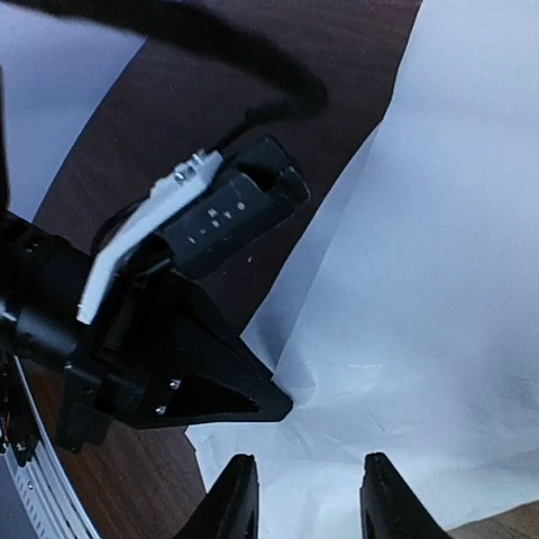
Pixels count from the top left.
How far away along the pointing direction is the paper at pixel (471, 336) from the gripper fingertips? 83 millimeters.
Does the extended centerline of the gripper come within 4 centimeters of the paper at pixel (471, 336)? No.
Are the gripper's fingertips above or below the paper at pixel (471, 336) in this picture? Below.
